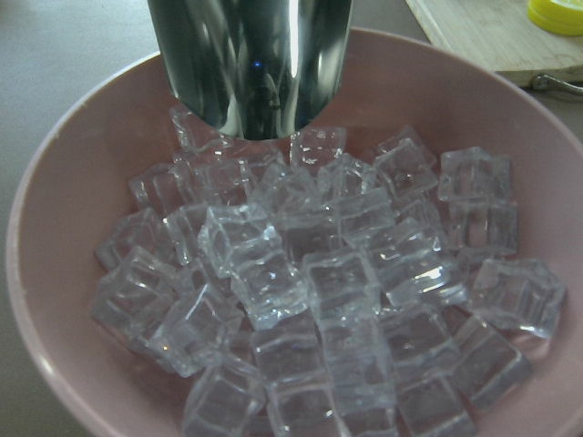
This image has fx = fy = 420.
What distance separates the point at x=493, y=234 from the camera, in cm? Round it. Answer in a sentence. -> The point at x=493, y=234 lies at roughly 20 cm from the camera.
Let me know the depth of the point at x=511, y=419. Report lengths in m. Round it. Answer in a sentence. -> In this image, the depth of the point at x=511, y=419 is roughly 0.14 m.
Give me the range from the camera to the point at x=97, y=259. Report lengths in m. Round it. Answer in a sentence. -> The estimated depth of the point at x=97, y=259 from the camera is 0.19 m.
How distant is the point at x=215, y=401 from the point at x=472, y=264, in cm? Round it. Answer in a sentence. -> The Euclidean distance from the point at x=472, y=264 to the point at x=215, y=401 measures 13 cm.
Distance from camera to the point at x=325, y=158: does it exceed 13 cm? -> yes
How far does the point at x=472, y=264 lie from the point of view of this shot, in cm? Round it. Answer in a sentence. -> The point at x=472, y=264 is at a depth of 20 cm.
